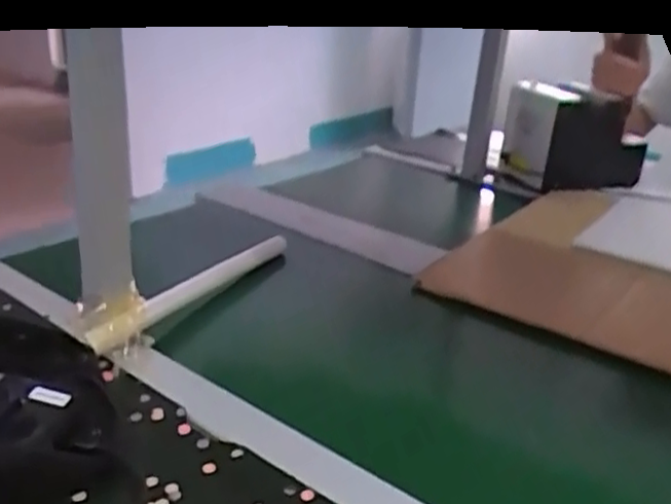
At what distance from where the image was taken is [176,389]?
1.879 ft

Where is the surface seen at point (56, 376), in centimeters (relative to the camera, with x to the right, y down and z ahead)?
(-19.3, 8.6, 49.5)

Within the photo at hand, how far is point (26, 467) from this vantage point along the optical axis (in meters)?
0.408

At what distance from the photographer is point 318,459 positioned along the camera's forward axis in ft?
1.606

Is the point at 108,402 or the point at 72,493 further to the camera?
the point at 108,402

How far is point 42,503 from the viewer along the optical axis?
1.432ft

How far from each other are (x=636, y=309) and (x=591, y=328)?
63 mm

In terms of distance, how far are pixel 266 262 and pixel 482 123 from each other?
49.4 centimetres

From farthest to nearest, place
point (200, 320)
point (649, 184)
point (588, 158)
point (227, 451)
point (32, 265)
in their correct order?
point (649, 184), point (588, 158), point (32, 265), point (200, 320), point (227, 451)

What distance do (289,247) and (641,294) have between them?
433 mm

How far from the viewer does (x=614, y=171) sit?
1.130 meters

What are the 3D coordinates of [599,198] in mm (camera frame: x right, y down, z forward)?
(406, -83, 1100)

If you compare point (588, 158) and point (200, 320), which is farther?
point (588, 158)

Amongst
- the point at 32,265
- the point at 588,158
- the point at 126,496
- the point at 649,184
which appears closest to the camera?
the point at 126,496

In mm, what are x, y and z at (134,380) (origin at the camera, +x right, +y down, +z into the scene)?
(-162, 103, 576)

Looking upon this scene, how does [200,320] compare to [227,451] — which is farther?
[200,320]

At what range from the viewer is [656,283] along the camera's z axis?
0.874 m

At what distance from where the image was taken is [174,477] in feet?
1.527

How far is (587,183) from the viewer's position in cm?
112.3

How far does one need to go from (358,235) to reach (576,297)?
0.505 meters

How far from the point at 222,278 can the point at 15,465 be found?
376 mm

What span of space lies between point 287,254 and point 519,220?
37.8 cm

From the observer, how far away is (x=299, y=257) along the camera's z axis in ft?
2.860
